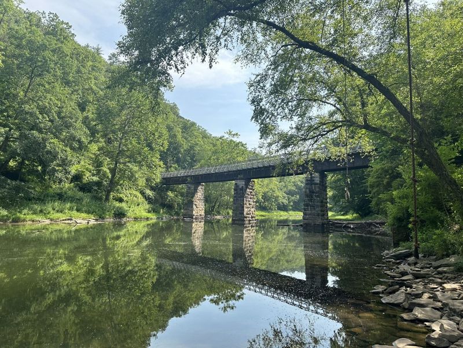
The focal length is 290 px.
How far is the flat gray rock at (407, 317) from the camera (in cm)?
641.8
